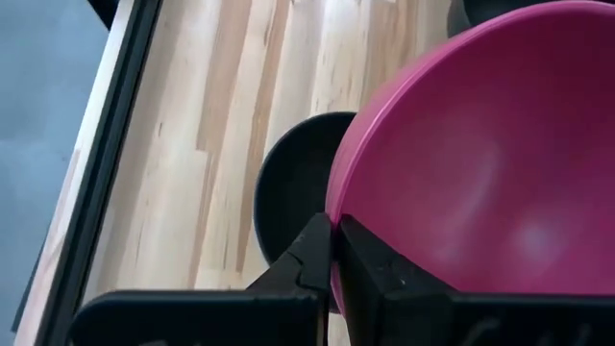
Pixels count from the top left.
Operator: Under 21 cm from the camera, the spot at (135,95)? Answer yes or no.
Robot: no
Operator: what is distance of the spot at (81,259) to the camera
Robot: Its depth is about 28.8 cm.
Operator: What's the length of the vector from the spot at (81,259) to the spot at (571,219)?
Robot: Somewhere around 37.7 cm.
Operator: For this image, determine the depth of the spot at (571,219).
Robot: The depth is 16.2 cm.
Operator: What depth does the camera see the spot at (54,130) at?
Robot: Maybe 114.0 cm.
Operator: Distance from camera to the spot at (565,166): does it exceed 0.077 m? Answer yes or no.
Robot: yes
